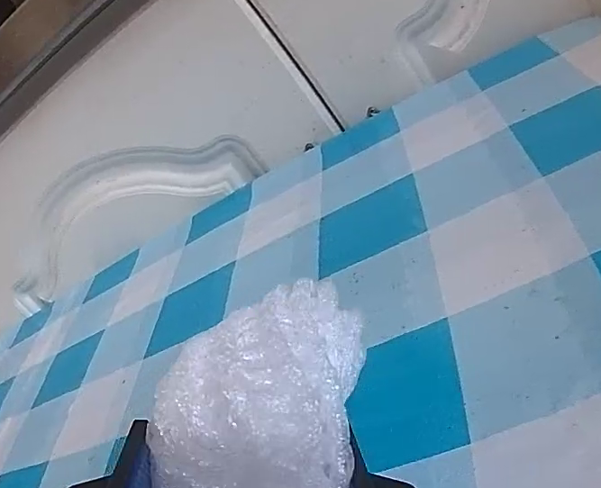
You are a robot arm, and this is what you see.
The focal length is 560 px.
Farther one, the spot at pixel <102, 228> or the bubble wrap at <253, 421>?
The spot at pixel <102, 228>
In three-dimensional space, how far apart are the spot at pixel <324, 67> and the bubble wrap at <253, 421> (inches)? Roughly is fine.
13 inches
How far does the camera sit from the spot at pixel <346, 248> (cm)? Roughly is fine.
27 centimetres
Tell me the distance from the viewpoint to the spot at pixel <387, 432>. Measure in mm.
171 millimetres
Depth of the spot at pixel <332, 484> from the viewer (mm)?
97 millimetres
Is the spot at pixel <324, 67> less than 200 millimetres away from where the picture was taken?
Nope
